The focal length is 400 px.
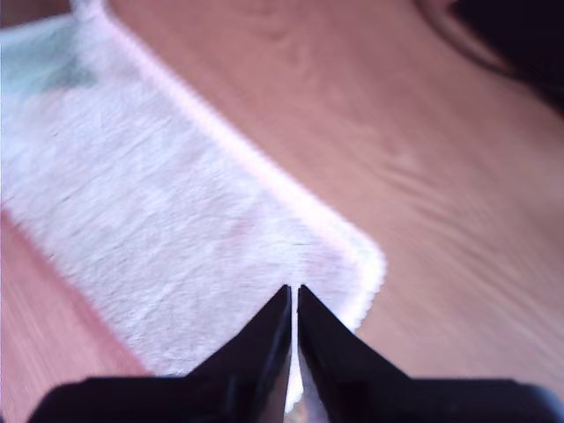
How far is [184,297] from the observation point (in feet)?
0.74

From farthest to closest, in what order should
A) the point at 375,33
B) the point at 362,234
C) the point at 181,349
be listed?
the point at 375,33, the point at 362,234, the point at 181,349

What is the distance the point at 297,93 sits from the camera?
1.015 feet

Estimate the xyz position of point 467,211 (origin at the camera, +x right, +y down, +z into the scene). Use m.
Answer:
(0.127, -0.002, 0.283)

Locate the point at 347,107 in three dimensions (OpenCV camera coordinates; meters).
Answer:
(0.046, -0.082, 0.311)

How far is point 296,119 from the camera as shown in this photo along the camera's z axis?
298 millimetres

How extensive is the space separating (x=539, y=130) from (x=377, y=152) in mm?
146

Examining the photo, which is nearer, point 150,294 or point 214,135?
point 150,294

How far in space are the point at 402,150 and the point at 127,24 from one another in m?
0.24

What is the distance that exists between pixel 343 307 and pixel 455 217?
10.8 cm

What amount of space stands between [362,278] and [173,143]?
0.503 ft

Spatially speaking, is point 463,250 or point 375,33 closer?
point 463,250

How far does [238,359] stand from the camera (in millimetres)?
84

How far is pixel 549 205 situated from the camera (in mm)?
295

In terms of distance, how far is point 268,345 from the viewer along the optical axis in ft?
0.30

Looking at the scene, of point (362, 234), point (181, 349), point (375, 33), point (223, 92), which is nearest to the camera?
point (181, 349)

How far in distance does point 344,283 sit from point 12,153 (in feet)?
0.73

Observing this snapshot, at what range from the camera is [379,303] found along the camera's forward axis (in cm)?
24.3

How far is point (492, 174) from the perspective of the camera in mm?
301

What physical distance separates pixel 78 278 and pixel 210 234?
76 mm

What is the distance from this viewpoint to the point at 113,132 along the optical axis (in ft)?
0.88

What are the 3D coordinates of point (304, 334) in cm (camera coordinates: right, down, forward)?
(0.4, 3.1, 10.3)
